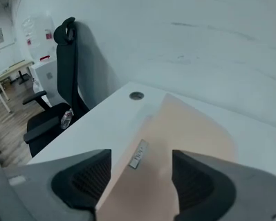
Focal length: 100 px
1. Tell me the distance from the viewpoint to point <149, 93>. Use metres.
0.493 meters
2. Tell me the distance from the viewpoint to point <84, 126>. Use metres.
0.348 meters
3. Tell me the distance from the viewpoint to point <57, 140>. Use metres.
0.301 meters
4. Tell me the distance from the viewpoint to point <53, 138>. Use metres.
0.527 meters
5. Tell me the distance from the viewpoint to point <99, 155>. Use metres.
0.078 meters
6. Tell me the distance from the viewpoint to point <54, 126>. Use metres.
0.505 meters
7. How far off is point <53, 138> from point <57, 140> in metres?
0.333 meters
